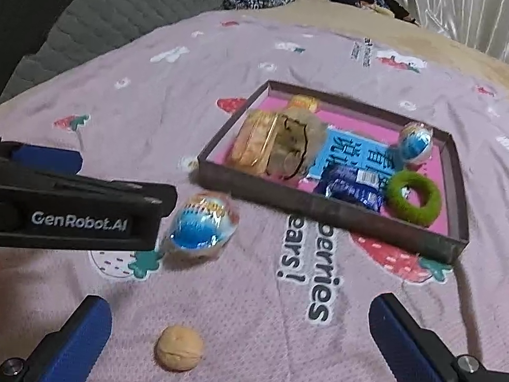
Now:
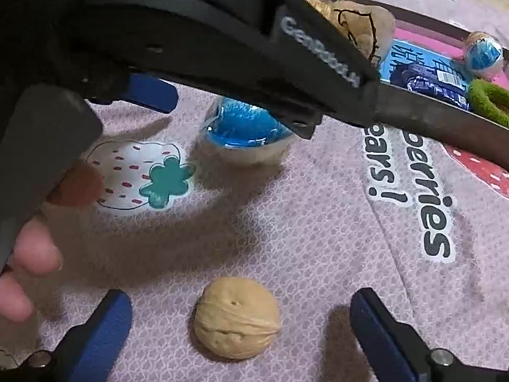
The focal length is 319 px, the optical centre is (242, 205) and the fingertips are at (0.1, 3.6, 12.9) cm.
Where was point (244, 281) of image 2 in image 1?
[187, 327]
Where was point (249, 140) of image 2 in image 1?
[196, 244]
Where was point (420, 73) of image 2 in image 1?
[341, 175]
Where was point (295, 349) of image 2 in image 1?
[212, 368]
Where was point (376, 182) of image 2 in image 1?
[284, 267]
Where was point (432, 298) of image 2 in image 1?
[304, 346]
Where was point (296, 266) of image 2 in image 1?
[219, 321]
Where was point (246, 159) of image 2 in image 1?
[194, 254]
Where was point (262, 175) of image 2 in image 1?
[206, 261]
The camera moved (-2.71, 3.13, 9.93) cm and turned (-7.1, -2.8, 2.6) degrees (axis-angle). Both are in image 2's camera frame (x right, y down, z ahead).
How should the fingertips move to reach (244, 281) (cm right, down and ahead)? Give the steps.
In image 1: (187, 327)
Lens distortion: too large to triangulate
Estimated depth: about 11.9 cm
Right of the camera = (x - centre x) * depth / focal length = (244 - 242) * 11.9 / 319 = 0.1 cm
Down from the camera = (y - centre y) * depth / focal length = (281 - 205) * 11.9 / 319 = 2.8 cm
Offset = (right, down, depth) - fingertips = (0.1, 2.8, 11.9) - (0.1, 3.6, 12.9) = (0.0, -0.8, -1.0) cm
Between the fingers? maybe
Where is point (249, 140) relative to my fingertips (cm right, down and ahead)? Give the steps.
In image 1: (196, 244)
Lens distortion: small
With the camera's turn undone = (196, 244) rotated by (7.1, 2.8, -2.6) degrees = (213, 206)
Disparity in y = 206 - 140 = 66 px
Pixels from centre = 206 - 205 = 1 px
Depth = (focal length * move down - pixels from centre * move ahead) / disparity = (319 * 3.13 - 1 * 9.93) / 66 = (998.47 - 9.93) / 66 = 988.54 / 66 = 15.0 cm
Right of the camera = (x - centre x) * depth / focal length = (249 - 242) * 15.0 / 319 = 0.3 cm
Down from the camera = (y - centre y) * depth / focal length = (140 - 205) * 15.0 / 319 = -3.1 cm
Offset = (right, down, depth) - fingertips = (0.3, -3.1, 15.0) - (0.1, 3.6, 12.9) = (0.2, -6.7, 2.1) cm
Between the fingers? no
